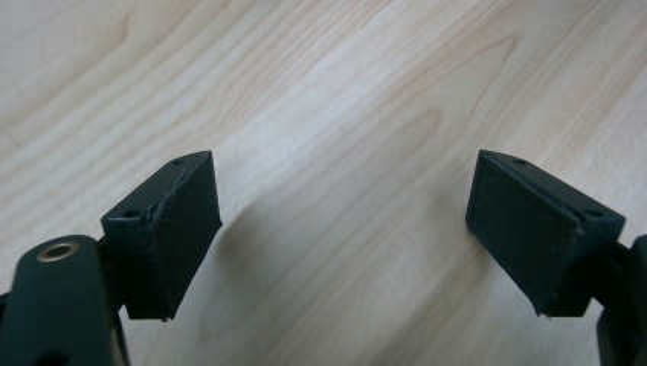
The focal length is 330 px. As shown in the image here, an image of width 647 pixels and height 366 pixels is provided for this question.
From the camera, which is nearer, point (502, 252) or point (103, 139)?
point (502, 252)

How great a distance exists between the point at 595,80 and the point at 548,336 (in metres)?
0.092

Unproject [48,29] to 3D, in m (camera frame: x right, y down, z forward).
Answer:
(-0.119, -0.066, 0.141)

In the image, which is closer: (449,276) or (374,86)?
(449,276)

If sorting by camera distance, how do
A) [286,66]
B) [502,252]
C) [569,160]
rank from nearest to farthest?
[502,252]
[569,160]
[286,66]

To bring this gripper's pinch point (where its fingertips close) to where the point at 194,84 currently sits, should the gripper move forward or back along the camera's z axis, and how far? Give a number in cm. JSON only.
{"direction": "forward", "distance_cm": 1.8}

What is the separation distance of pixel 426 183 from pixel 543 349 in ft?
0.178

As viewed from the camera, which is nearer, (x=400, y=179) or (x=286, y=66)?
(x=400, y=179)

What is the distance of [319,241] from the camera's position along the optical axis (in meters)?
0.101

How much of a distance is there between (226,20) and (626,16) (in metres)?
0.159

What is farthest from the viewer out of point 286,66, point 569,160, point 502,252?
point 286,66

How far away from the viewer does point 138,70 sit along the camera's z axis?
130mm

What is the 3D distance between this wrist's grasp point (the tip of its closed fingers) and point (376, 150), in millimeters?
15

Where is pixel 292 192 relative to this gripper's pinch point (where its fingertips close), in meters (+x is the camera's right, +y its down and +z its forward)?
(-0.015, 0.008, 0.000)

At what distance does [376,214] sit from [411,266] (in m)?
0.018

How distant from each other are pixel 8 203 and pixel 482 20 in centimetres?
18.6

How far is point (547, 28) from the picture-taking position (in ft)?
0.420

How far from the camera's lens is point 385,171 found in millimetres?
109

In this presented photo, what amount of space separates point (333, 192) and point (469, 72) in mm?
69

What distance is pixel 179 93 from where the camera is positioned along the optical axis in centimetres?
12.5

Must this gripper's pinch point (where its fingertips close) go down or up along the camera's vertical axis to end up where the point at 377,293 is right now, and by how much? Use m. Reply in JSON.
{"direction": "down", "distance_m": 0.036}

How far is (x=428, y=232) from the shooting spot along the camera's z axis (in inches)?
3.95

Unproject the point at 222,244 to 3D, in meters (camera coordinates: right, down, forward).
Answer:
(-0.031, 0.019, 0.102)

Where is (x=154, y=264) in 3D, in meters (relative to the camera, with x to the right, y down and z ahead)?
(-0.033, 0.016, 0.065)

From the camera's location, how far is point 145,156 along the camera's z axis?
0.115 metres

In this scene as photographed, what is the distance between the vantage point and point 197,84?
0.126 meters

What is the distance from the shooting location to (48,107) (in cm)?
12.6
